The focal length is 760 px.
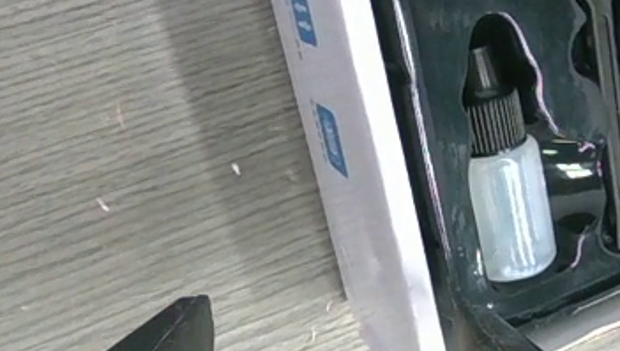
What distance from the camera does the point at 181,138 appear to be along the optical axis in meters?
0.197

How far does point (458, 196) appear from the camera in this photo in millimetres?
163

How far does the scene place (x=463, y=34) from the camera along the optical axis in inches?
6.10

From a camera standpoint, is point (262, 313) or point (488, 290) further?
point (262, 313)

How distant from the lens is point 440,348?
16.2cm

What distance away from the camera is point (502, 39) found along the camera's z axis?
0.524 feet

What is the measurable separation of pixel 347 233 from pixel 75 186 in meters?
0.068

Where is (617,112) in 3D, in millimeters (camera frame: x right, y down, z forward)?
(70, -14, 172)

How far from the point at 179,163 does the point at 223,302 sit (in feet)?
0.135

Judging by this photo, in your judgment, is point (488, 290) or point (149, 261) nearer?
point (488, 290)

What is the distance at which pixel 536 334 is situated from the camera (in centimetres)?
17.4

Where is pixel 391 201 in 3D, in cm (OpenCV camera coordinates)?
(1.6, 0.5, 14.9)

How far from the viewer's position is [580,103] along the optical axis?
168mm

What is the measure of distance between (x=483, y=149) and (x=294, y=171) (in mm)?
61

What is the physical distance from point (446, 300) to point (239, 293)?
0.222 feet

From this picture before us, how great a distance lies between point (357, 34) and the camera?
0.139 meters

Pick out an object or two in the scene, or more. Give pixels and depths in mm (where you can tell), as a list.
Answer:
- thin black brush (610,62): 168 mm
- small clear bottle (509,194)
- white box (336,97): 160 mm

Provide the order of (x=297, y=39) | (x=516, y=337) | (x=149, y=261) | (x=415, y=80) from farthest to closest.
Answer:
(x=149, y=261) > (x=297, y=39) > (x=415, y=80) > (x=516, y=337)
